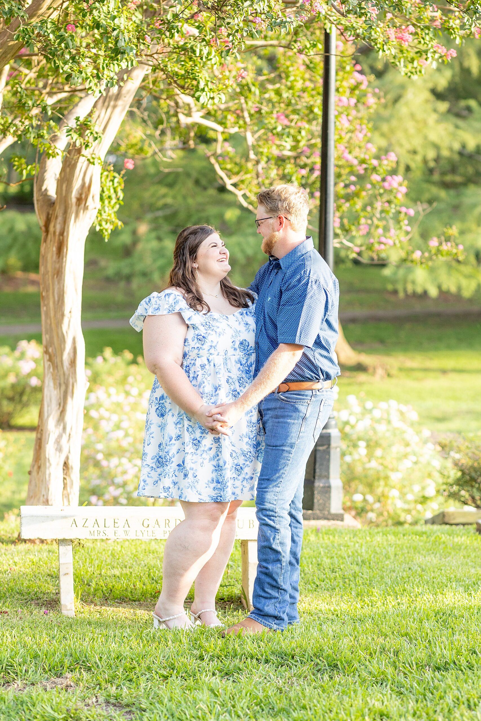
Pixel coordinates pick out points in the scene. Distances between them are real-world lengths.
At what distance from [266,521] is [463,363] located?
3157 cm

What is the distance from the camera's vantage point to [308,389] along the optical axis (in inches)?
262

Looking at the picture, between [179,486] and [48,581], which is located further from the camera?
[48,581]

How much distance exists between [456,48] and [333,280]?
26.7 metres

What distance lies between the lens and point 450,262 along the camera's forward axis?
3136 cm

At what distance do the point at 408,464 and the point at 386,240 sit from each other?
7.33 ft

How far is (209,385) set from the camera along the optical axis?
6.74 meters

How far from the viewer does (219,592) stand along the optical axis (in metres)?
8.57

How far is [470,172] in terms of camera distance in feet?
120

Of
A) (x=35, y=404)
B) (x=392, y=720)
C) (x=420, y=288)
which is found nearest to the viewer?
(x=392, y=720)

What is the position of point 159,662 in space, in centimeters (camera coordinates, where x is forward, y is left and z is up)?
(568, 32, -117)

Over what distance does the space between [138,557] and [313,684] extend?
4494 mm

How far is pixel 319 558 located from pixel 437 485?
605 cm

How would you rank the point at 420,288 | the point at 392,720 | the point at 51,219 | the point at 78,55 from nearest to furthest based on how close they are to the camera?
1. the point at 392,720
2. the point at 78,55
3. the point at 51,219
4. the point at 420,288

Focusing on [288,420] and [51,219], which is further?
[51,219]

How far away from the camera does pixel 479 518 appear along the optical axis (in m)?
12.4

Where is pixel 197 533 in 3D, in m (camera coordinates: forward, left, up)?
(6.71, 0.20, -0.80)

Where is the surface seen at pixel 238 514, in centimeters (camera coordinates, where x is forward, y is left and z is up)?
(774, 1, -82)

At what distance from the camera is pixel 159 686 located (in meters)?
5.30

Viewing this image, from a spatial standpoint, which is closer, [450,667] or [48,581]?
[450,667]

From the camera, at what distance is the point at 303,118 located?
1336cm

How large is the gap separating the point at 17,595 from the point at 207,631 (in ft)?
6.93

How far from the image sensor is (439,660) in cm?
564
